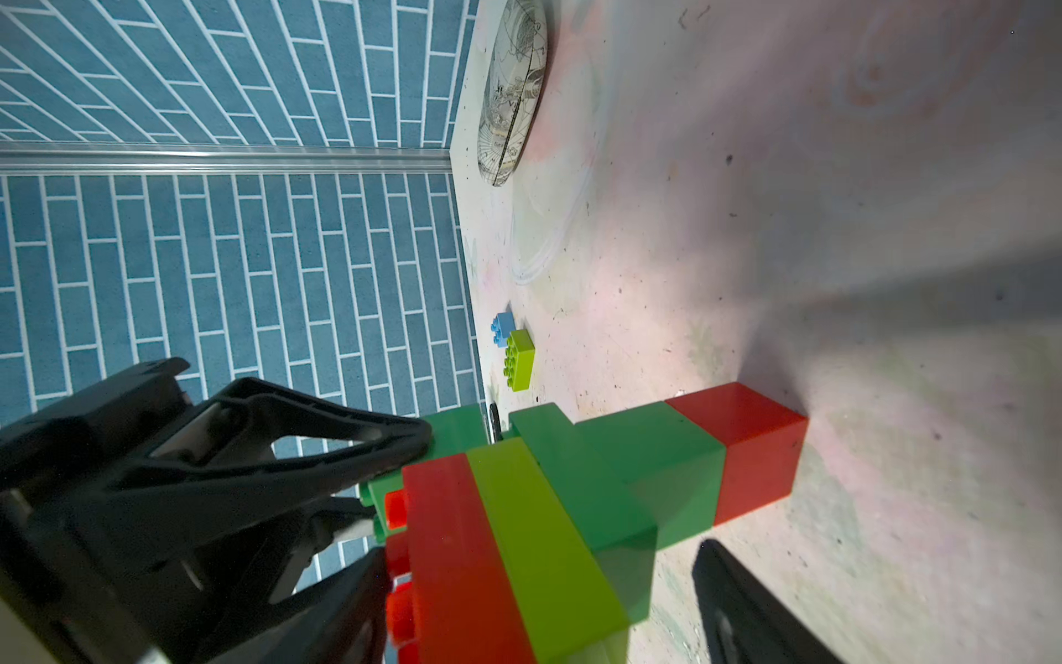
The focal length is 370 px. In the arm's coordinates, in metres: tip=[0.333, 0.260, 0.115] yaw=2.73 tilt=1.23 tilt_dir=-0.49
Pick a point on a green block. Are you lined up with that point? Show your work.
Green block: at (575, 517)
Spot straight below the gripper: (825, 462)
Error right in the image ≈ 0.001 m
Error up in the image ≈ 0.012 m (measured parallel to the ground, though from here the point appears below the landing spot)
Image right, in the arm's axes = (cos(yaw), sin(yaw)) = (cos(2.73), sin(2.73)) = (-0.916, 0.400)
Image up, in the arm's axes = (-sin(yaw), cos(yaw)) = (-0.400, -0.916)
Move = error right · image right + error up · image up = 0.001 · (-0.916, 0.400) + 0.012 · (-0.400, -0.916) = (-0.006, -0.011) m
New position = tip + move = (0.333, 0.260) + (-0.006, -0.011) = (0.327, 0.249) m
Length of the move = √((-0.006)² + (-0.011)²) = 0.013 m
Lined up (within 0.02 m)? 0.013 < 0.02, so yes
